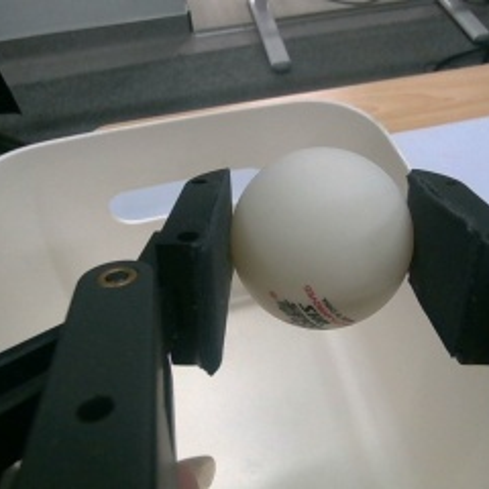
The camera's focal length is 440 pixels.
Measure the width of the white ball near <322, 219> from the image. Answer in cm. Answer in a sentence.

That'd be about 4 centimetres.

